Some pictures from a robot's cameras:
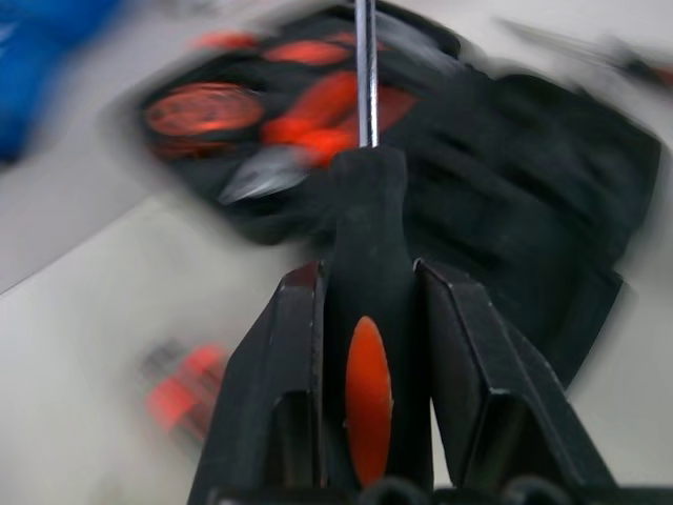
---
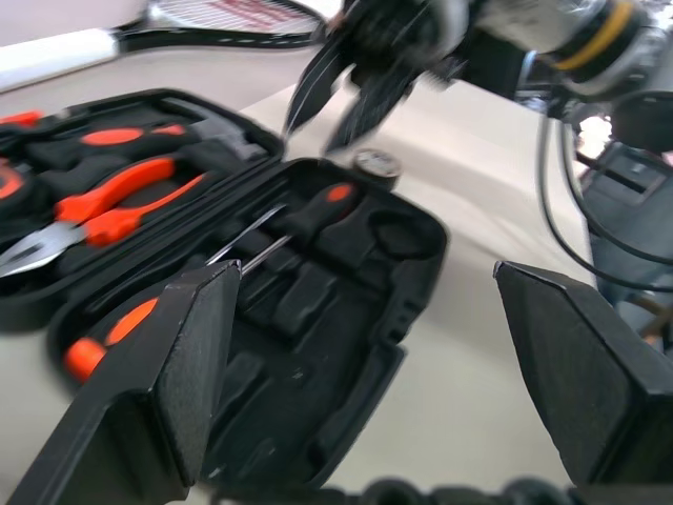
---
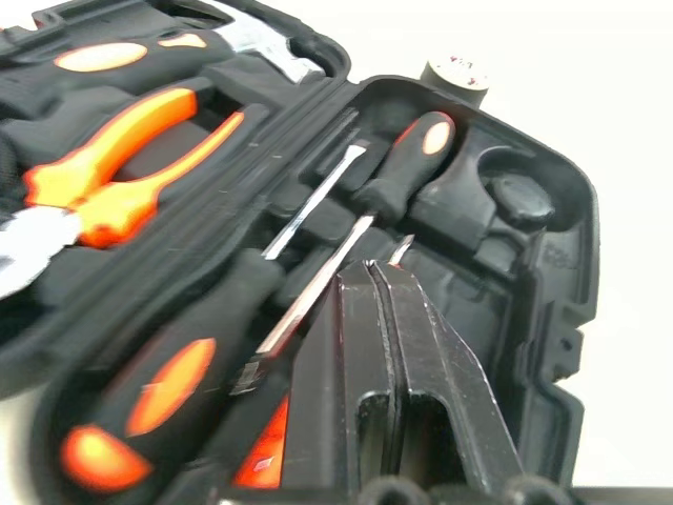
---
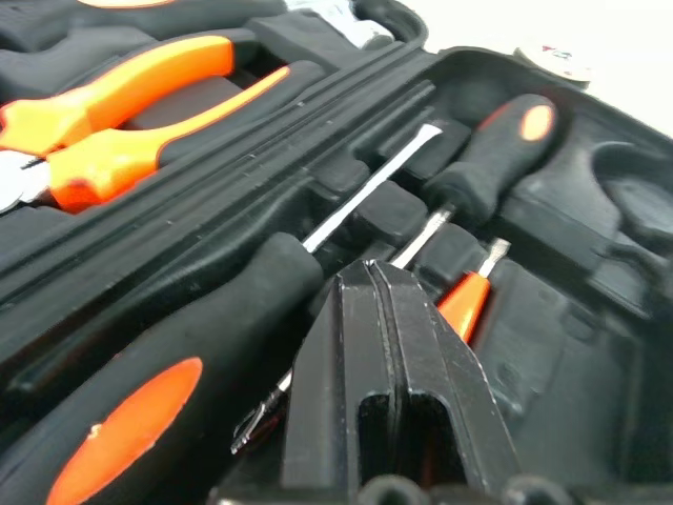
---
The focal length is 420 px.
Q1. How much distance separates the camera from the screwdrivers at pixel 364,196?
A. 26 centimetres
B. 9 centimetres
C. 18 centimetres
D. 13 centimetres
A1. D.

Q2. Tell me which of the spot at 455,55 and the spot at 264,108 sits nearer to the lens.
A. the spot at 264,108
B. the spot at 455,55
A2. A.

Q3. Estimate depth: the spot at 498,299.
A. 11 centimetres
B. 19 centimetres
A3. A.

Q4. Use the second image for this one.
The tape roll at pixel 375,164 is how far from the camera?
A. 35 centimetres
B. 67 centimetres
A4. A.

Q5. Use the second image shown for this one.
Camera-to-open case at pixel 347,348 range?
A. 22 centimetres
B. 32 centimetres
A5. A.

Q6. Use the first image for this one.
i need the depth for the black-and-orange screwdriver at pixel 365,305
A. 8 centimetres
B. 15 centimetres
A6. A.

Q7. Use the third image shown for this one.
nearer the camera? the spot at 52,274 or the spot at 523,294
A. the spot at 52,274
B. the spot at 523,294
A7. A.

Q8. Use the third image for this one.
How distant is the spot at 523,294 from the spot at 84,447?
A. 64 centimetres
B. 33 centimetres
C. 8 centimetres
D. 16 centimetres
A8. D.

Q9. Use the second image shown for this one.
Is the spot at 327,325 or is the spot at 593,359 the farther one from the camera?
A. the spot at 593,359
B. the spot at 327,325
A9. B.

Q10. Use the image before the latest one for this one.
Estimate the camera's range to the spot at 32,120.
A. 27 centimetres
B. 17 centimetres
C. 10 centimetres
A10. B.

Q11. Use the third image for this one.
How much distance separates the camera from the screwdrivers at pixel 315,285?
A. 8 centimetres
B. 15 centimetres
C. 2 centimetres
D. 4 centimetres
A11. B.

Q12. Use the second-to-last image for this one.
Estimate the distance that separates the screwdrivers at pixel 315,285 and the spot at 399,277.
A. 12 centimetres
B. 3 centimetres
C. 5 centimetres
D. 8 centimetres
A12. D.

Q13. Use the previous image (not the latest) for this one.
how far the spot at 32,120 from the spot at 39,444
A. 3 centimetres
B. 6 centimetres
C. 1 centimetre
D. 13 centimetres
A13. D.

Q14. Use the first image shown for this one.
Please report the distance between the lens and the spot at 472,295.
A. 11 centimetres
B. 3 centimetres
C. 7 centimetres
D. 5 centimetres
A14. C.

